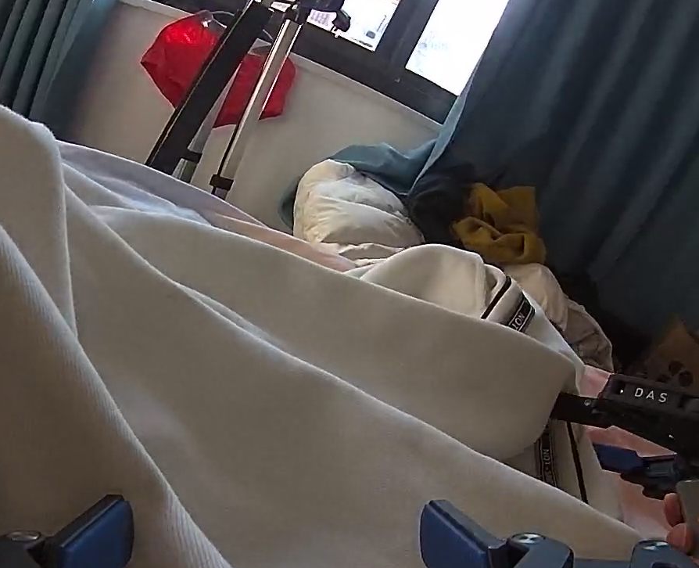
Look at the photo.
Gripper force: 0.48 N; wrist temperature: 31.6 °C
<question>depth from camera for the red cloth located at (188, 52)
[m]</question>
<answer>1.28m</answer>
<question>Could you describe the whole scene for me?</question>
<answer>The view is of a room where a big off-white cloth item with dark lettered trim fills most of the foreground, and blue gripper parts show along the bottom edge. Behind it are a pile of soft items, a stand with long legs and something red against a pale wall. Dark blue-green curtains hang beside a bright window, and part of a hand is visible at the right.</answer>
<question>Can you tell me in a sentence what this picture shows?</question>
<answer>A large off-white piece of fabric is spread out in front of gripper jaws, with a heap of other cloth items, curtains and a window behind it.</answer>
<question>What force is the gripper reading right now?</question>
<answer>The gripper force reads 0.48 N.</answer>
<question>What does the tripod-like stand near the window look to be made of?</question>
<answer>It looks like it's made of metal.</answer>
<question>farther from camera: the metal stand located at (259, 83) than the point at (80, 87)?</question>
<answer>no</answer>
